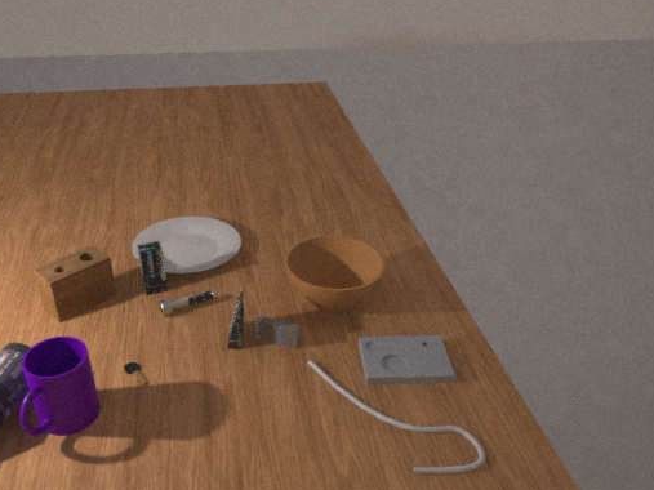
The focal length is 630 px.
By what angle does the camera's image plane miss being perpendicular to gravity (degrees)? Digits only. 58
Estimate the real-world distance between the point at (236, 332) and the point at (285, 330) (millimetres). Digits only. 70
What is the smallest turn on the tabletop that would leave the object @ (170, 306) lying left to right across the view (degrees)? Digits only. 29
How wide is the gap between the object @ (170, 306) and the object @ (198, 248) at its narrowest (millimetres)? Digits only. 57
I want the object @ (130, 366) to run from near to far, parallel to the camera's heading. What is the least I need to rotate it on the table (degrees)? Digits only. 42
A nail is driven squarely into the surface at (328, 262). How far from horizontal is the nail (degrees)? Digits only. 32
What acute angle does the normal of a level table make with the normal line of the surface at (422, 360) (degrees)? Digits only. 0
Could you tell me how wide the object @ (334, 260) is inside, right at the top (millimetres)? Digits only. 148
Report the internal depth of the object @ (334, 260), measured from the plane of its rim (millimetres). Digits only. 71
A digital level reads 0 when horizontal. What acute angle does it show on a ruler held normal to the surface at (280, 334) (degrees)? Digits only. 1
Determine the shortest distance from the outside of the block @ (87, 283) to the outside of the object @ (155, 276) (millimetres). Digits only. 45
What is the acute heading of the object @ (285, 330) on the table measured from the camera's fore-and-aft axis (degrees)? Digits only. 75
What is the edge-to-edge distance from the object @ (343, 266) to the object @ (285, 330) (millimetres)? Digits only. 53
